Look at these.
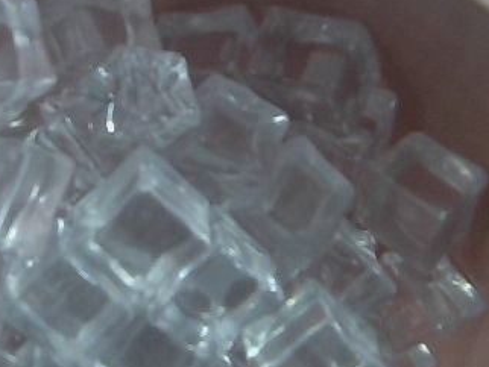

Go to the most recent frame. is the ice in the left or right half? right
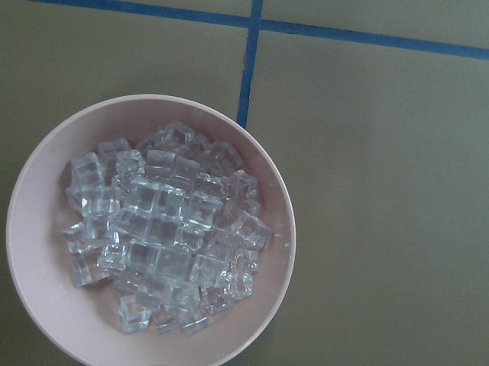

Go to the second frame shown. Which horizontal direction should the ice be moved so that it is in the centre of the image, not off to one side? right
